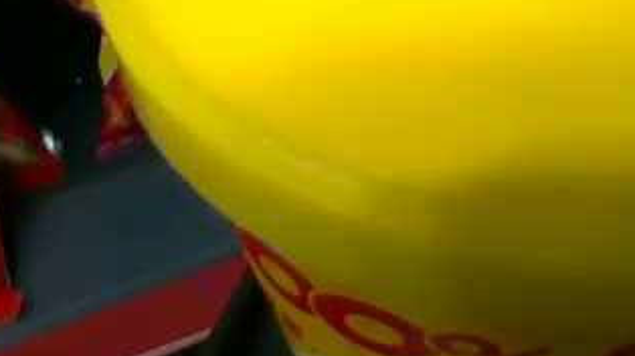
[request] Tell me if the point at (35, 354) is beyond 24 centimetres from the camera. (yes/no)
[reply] yes
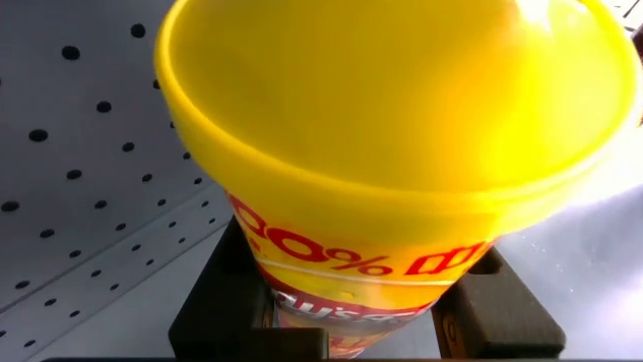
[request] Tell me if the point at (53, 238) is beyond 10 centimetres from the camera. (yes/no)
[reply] yes
